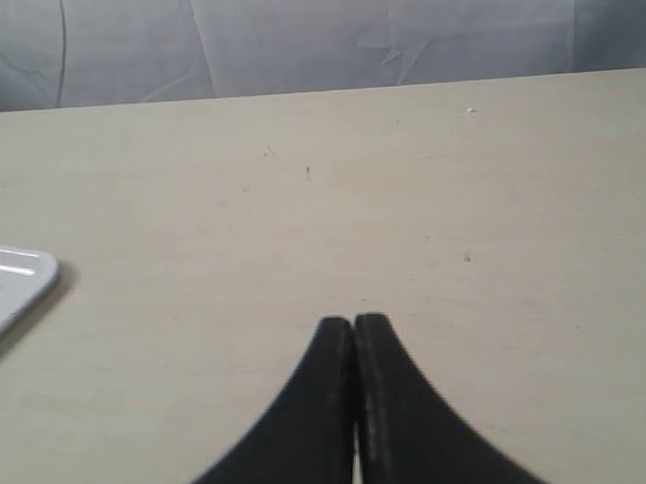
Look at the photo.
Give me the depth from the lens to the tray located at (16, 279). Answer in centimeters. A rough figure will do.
45
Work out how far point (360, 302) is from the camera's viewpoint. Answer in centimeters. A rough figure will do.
39
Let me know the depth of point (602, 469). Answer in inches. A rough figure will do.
11
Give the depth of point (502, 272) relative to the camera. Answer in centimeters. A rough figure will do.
40
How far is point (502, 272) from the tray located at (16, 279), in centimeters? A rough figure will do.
35
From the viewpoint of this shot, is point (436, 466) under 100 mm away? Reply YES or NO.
YES
